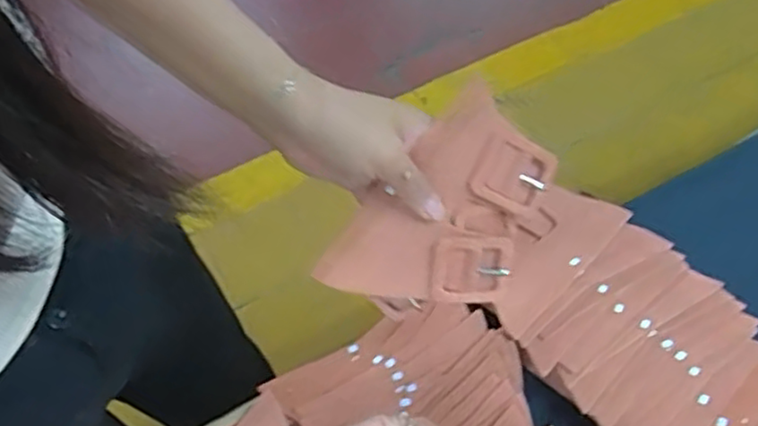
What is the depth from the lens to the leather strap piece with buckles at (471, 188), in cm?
45.0
